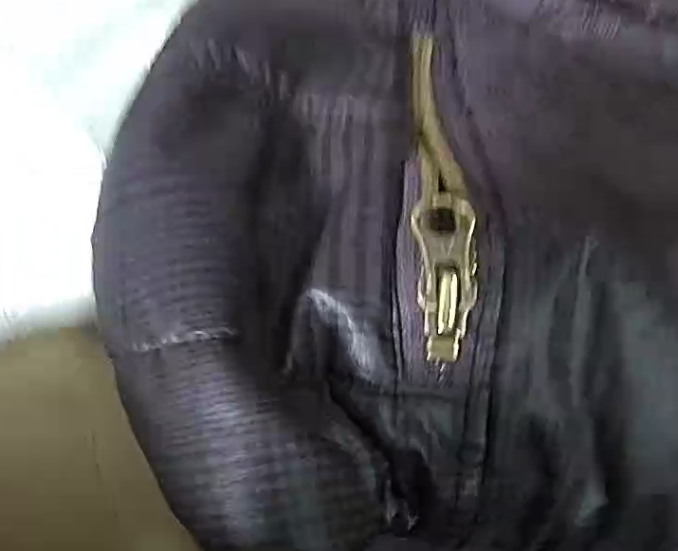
Quick one: depth of the spot at 227,360, in centimeters? Tell me briefly.
Answer: Approximately 8.7 centimeters.
From the camera, how far is the spot at 52,284, in centimeters? Tell me briefly.
Answer: About 12.8 centimeters.
Is the spot at 279,424 more distant from the camera than 15 centimeters? Reply YES or NO.
Answer: NO
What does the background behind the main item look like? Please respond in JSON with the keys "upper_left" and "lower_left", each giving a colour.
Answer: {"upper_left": "white", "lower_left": "tan"}
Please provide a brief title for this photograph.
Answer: Close-Up of a Dark Zippered Garment
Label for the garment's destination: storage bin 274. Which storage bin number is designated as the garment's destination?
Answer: The garment's designated destination is storage bin 274.
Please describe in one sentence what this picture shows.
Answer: The picture shows a close-up of a dark, purplish-black item, apparently a garment, with ribbed fabric, shiny smooth panels and a gold-coloured zipper.
Please verify whether the lens is less than 20 centimeters from the brass zipper at 442,283. Reply YES or NO.
Answer: YES
